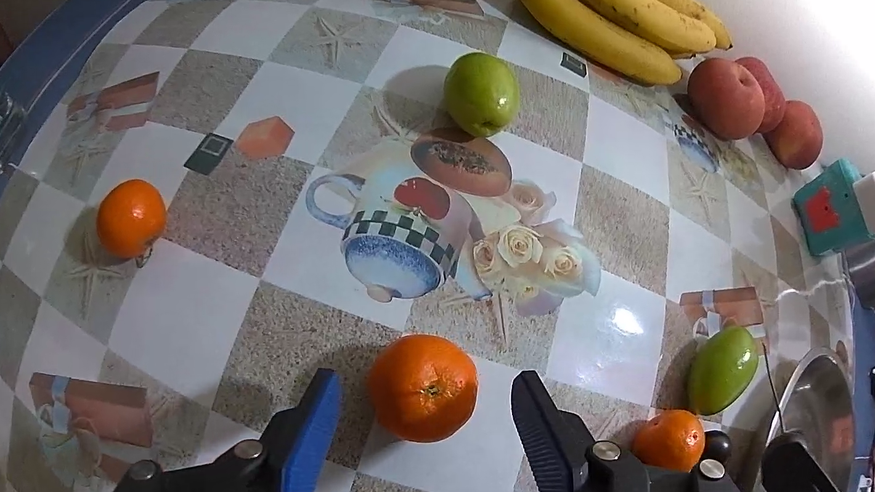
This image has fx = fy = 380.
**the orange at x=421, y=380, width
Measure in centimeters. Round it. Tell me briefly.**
The real-world width of the orange at x=421, y=380 is close to 4 centimeters.

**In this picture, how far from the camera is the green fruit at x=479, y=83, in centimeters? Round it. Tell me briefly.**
In camera coordinates, the green fruit at x=479, y=83 has a depth of 17 centimeters.

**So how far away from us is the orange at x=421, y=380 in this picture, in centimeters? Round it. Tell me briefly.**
The estimated depth of the orange at x=421, y=380 from the camera is 12 centimeters.

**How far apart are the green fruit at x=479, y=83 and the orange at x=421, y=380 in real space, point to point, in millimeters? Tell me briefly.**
The 3D distance between the green fruit at x=479, y=83 and the orange at x=421, y=380 comes to 138 millimeters.

